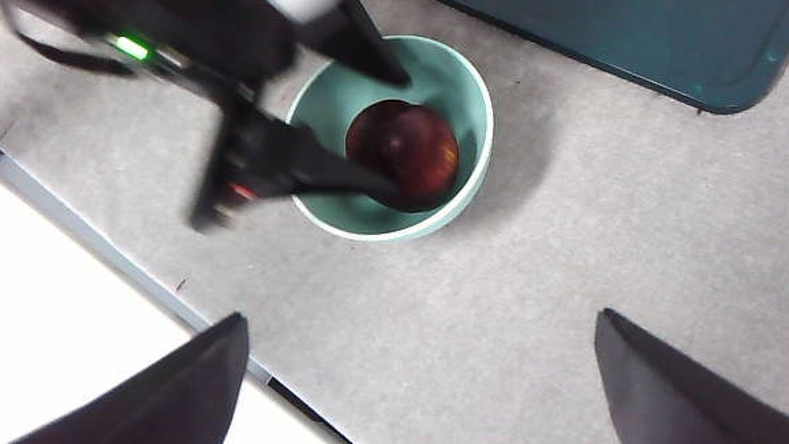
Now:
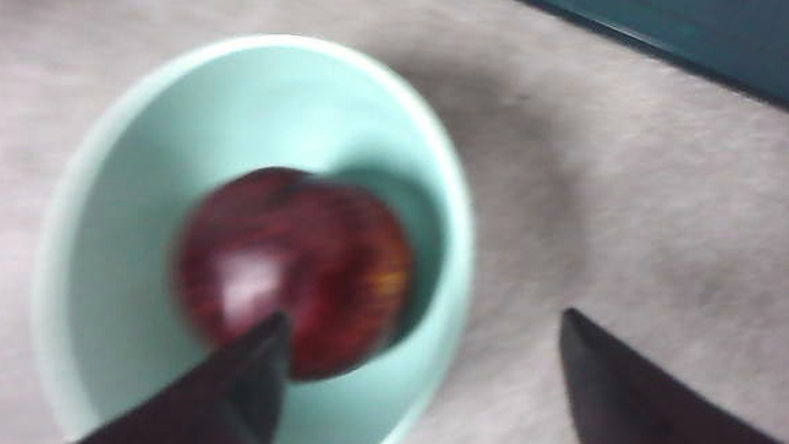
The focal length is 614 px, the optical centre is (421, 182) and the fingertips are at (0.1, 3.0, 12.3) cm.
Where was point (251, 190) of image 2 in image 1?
[384, 106]
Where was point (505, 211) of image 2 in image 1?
[508, 137]
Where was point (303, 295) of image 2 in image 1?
[412, 150]
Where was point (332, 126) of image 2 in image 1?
[414, 89]
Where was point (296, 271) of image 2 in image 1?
[409, 139]
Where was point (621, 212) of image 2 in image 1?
[568, 137]
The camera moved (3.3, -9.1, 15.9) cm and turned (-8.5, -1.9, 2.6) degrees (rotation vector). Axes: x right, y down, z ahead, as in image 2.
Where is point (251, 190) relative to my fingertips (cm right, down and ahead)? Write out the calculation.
Same point in image 1: (384, 106)
Lens distortion: small
Without the rotation = (384, 106) rotated by (8.5, 1.9, -2.6) degrees = (398, 13)
Parallax in y = 13 - 190 = -177 px
Pixels from centre = 13 - 182 = -169 px
Depth = (focal length * move down - pixels from centre * move ahead) / parallax = (614 * (-9.1) - (-169) * 15.9) / (-177) = (-5587.4 - (-2687.1)) / (-177) = -2900.3 / (-177) = 16.4 cm
Right of the camera = (x - centre x) * depth / focal length = (251 - 421) * 16.4 / 614 = -4.5 cm
Down from the camera = (y - centre y) * depth / focal length = (190 - 182) * 16.4 / 614 = 0.2 cm
From the fingertips = (right, down, depth) - fingertips = (-4.5, 0.2, 16.4) - (0.1, 3.0, 12.3) = (-4.6, -2.8, 4.1) cm
Between the fingers? no
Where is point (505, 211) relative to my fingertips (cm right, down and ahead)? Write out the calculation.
Same point in image 1: (508, 137)
Lens distortion: small
Without the rotation = (508, 137) rotated by (8.5, 1.9, -2.6) degrees = (527, 39)
Parallax in y = 39 - 211 = -172 px
Pixels from centre = 39 - 182 = -143 px
Depth = (focal length * move down - pixels from centre * move ahead) / parallax = (614 * (-9.1) - (-143) * 15.9) / (-172) = (-5587.4 - (-2273.7)) / (-172) = -3313.7 / (-172) = 19.3 cm
Right of the camera = (x - centre x) * depth / focal length = (505 - 421) * 19.3 / 614 = 2.6 cm
Down from the camera = (y - centre y) * depth / focal length = (211 - 182) * 19.3 / 614 = 0.9 cm
From the fingertips = (right, down, depth) - fingertips = (2.6, 0.9, 19.3) - (0.1, 3.0, 12.3) = (2.5, -2.1, 7.0) cm
Between the fingers? no
